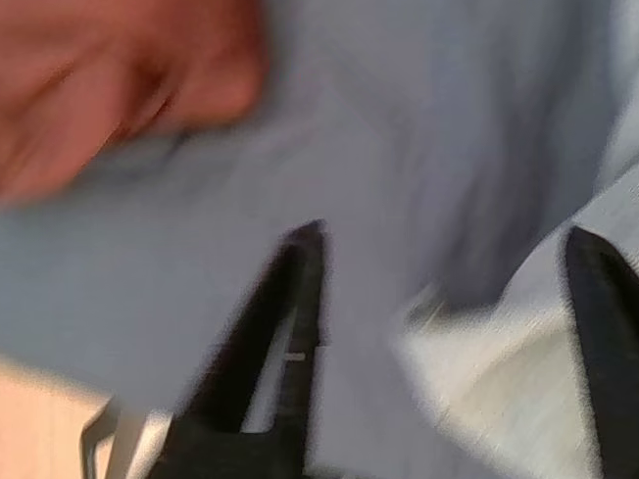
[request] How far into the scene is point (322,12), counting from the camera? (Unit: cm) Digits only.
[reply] 30.5
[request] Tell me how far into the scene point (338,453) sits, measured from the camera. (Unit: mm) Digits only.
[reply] 371
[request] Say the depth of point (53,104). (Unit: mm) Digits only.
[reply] 301
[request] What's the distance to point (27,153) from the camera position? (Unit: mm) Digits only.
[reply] 317
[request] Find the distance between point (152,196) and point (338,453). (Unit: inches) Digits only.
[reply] 7.1
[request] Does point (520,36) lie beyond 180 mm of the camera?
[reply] yes
